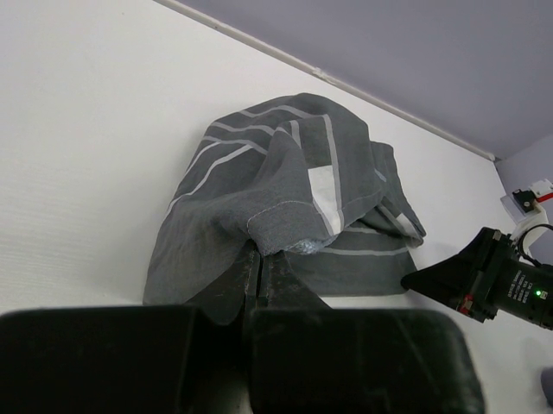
the surface at (108, 43) depth (from camera): 363 mm.
the surface at (424, 311) distance to camera: 35 mm.
the surface at (257, 40) vs the surface at (435, 188) nearer camera: The surface at (257, 40).
measured depth of the surface at (93, 355): 32 mm.
the surface at (498, 328) depth from viewpoint: 507 mm.
